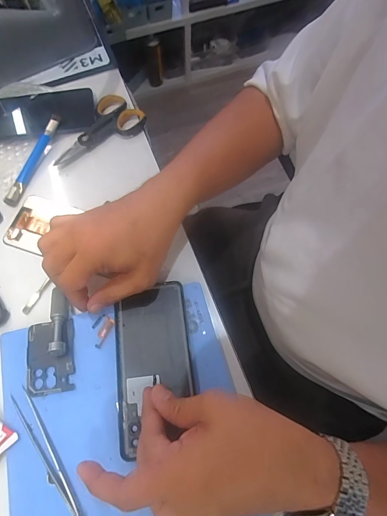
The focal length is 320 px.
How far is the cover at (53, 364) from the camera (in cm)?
32.9
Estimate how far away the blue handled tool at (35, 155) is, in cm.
42.6
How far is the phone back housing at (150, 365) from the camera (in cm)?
32.7
